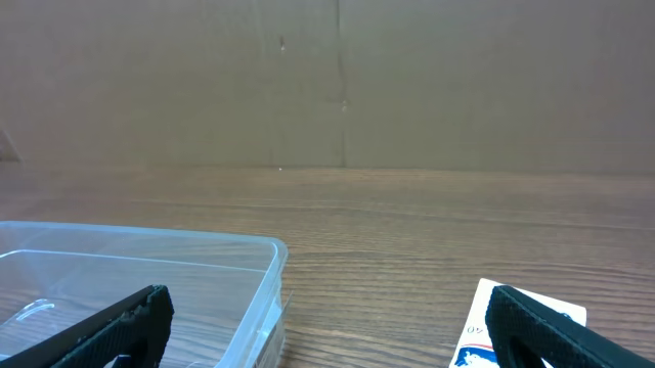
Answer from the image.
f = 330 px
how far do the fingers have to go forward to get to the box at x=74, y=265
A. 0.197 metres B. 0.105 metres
A. 0.197 metres
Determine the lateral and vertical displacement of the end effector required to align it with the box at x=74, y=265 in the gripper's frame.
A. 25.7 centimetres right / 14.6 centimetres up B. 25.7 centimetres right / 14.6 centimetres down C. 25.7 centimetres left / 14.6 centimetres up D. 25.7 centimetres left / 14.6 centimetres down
D. 25.7 centimetres left / 14.6 centimetres down
